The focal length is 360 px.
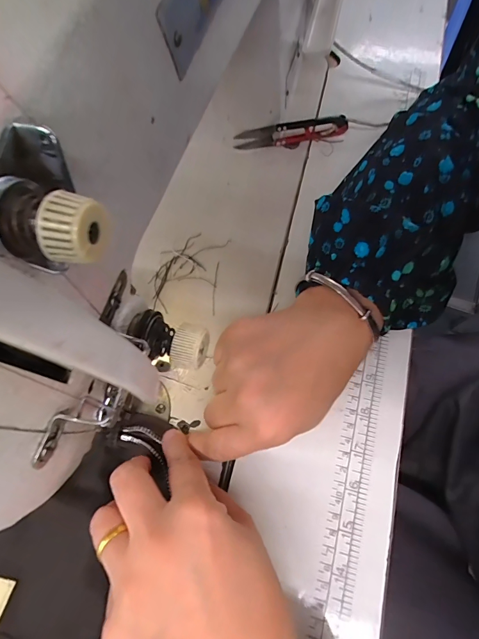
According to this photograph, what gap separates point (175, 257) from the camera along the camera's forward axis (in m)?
0.314

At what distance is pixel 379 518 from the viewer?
0.786ft

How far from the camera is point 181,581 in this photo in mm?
167

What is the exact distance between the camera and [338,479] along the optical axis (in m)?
0.250

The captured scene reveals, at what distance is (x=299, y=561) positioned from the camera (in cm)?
23.4

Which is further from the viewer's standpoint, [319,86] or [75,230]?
[319,86]

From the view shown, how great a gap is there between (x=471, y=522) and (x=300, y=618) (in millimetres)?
229

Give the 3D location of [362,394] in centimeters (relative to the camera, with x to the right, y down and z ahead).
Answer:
(9.2, 5.6, 26.8)

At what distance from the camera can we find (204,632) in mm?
162

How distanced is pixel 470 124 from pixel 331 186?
0.108 metres

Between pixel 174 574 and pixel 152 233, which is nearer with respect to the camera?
pixel 174 574

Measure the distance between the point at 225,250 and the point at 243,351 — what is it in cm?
13.5

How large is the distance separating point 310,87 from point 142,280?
0.268m

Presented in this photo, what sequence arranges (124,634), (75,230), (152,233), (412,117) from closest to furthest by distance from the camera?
1. (75,230)
2. (124,634)
3. (412,117)
4. (152,233)

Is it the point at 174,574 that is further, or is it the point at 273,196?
the point at 273,196

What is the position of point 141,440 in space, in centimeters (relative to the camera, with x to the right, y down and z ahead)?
(-7.1, 8.7, 25.8)

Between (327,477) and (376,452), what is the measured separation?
0.129ft

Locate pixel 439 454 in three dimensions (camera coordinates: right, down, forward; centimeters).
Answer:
(21.8, 14.8, 39.2)

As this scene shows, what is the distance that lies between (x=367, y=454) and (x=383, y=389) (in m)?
0.048

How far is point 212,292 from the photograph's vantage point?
0.303 metres

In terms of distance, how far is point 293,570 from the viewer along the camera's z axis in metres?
0.233

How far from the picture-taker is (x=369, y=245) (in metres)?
0.225

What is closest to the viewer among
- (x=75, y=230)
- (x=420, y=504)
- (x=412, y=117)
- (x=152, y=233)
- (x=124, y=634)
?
(x=75, y=230)
